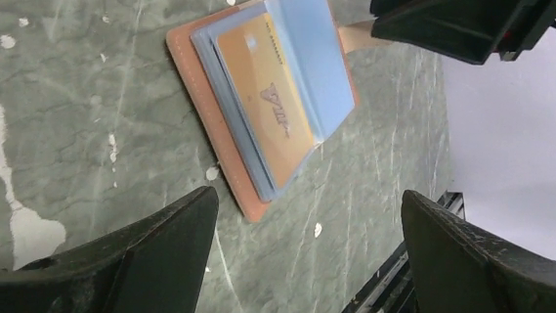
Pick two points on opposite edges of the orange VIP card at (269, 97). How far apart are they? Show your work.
True size ≈ 8.6 cm
Opposite edges: (241, 24), (297, 168)
Size in pixels = √((297 − 241)² + (168 − 24)²) = 155 px
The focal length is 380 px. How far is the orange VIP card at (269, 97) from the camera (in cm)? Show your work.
Depth = focal length × true size / size in pixels = 380 × 8.6 / 155 = 21.1 cm
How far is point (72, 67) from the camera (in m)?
0.14
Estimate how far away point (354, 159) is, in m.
0.33
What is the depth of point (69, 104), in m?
0.14
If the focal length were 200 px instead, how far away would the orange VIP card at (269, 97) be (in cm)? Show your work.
Depth = focal length × true size / size in pixels = 200 × 8.6 / 155 = 11.1 cm
